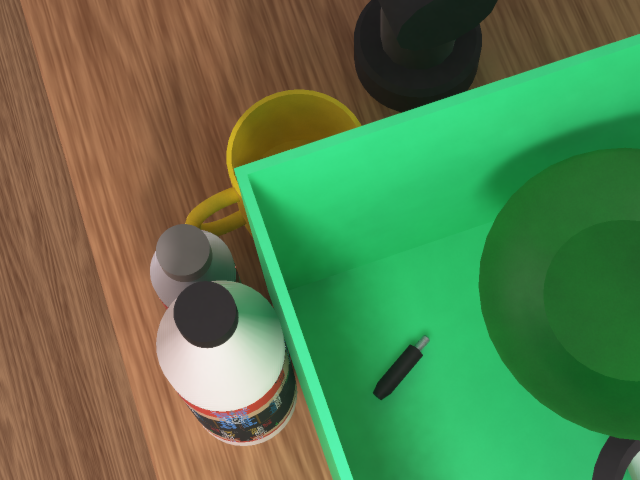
(1) Is the bottle at (228, 361) more remote from the camera than the plug at (400, 369)? Answer yes or no.
Solution: no
(2) hey which is further back, the spot at (305, 279) or the spot at (513, 343)
Tell me briefly.
Solution: That would be the spot at (305, 279).
(3) How much more remote from the camera is the spot at (440, 217) than the spot at (594, 72), in centimeters? Tell me briefly.
Solution: That's about 14.1 centimetres.
(4) what depth is the spot at (628, 229) at
I need it in centimeters. Tell me briefly.
Solution: Roughly 66.8 centimetres from the viewpoint.
